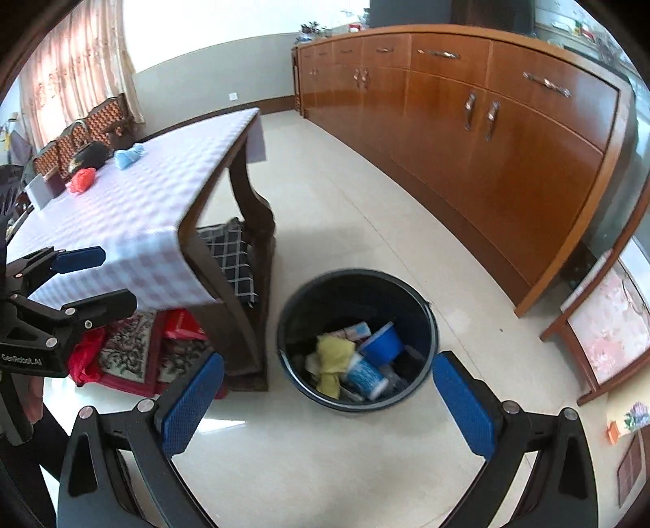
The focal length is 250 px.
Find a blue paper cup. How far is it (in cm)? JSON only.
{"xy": [384, 345], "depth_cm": 42.9}
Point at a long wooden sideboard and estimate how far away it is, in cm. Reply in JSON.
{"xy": [506, 133], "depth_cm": 45.8}
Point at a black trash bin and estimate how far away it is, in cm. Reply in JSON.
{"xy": [339, 299], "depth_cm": 47.1}
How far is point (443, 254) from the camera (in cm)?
79.5
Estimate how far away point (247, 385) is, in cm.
44.9
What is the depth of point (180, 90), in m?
1.678
